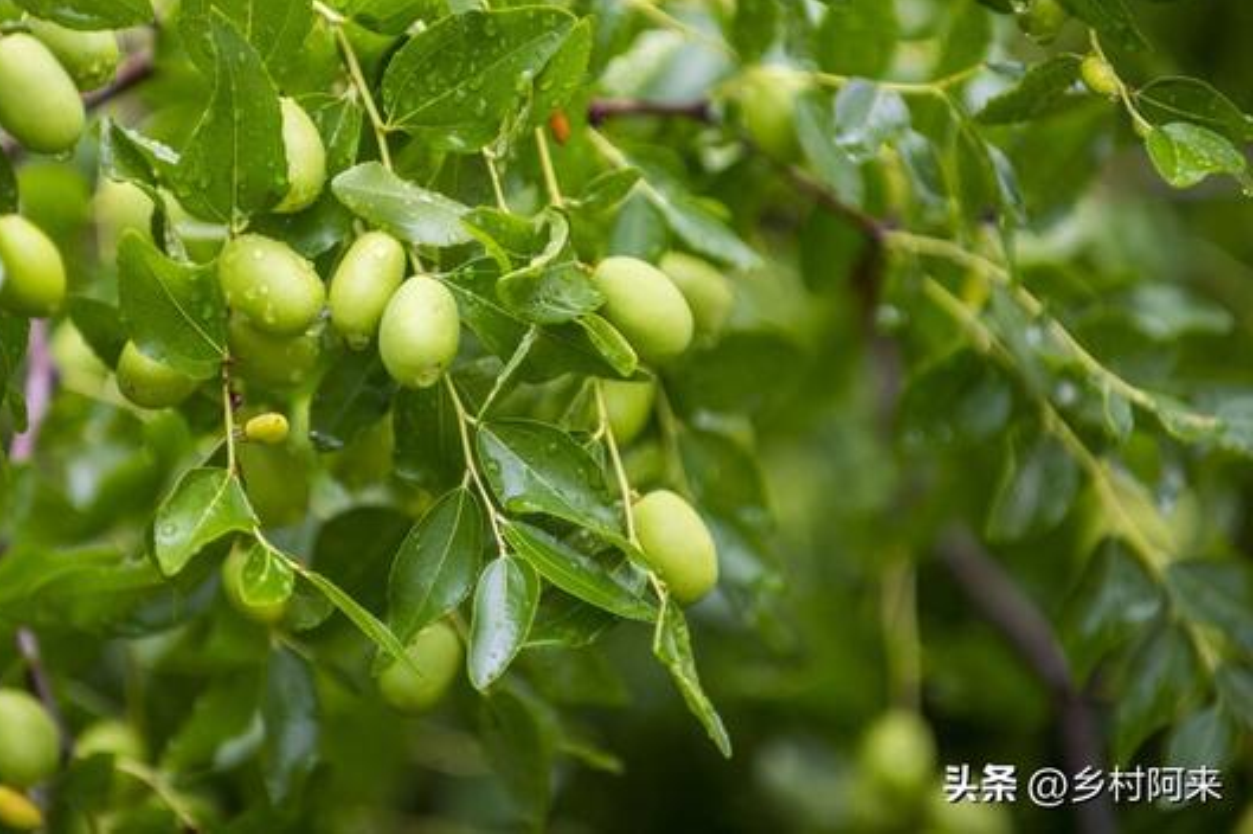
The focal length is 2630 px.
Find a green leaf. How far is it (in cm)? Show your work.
Pixel: (233, 138)
Edge pixels: (226, 223), (235, 27)
Span in the image = sqrt((235 - 226)^2 + (223 - 27)^2) = 196 px
True span ≈ 4.4 cm
Depth = focal length * true span / span in the image = 2630 * 4.4 / 196 = 59.0 cm
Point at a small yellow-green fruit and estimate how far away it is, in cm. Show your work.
Pixel: (301, 157)
Edge pixels: (292, 98), (304, 207)
Span in the image = sqrt((304 - 292)^2 + (207 - 98)^2) = 110 px
True span ≈ 2.5 cm
Depth = focal length * true span / span in the image = 2630 * 2.5 / 110 = 59.8 cm
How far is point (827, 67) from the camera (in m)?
0.775
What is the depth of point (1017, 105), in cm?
68.2
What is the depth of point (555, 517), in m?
0.632
